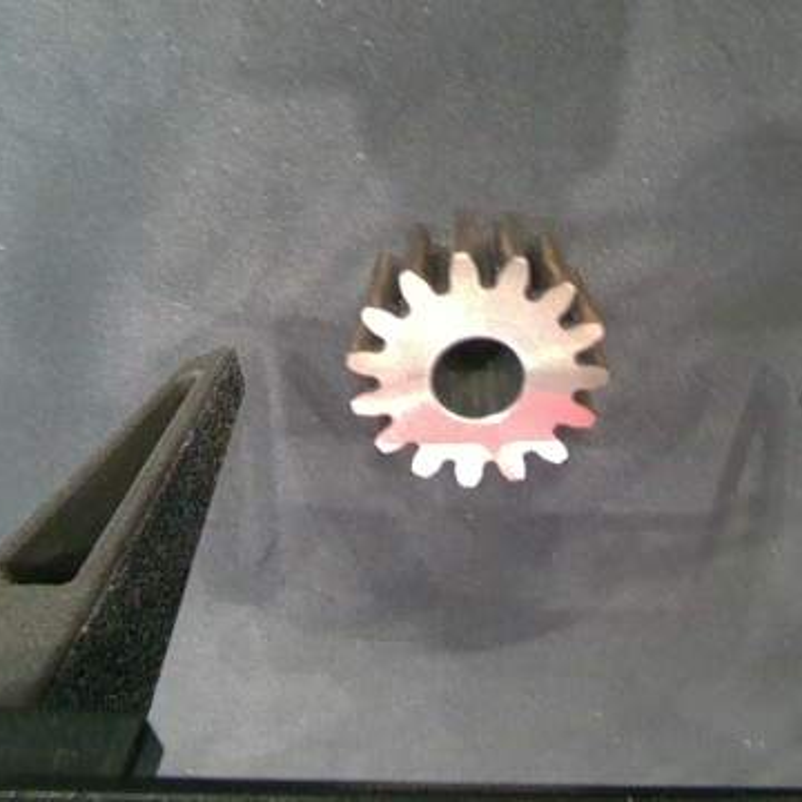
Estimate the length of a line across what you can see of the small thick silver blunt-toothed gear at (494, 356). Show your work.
Real span ≈ 4.0 cm
Opposite edges: (361, 317), (599, 387)
Span in the image = √((599 − 361)² + (387 − 317)²) = 248 px
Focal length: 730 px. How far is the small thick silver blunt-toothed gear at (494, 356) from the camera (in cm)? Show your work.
Distance = focal length × real span ÷ span in the image = 730 × 4.0 ÷ 248 = 11.8 cm
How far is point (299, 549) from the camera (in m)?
0.163
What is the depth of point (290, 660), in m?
0.181
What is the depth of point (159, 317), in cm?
13.4
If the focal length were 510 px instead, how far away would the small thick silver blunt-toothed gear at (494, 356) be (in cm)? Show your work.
Distance = focal length × real span ÷ span in the image = 510 × 4.0 ÷ 248 = 8.2 cm
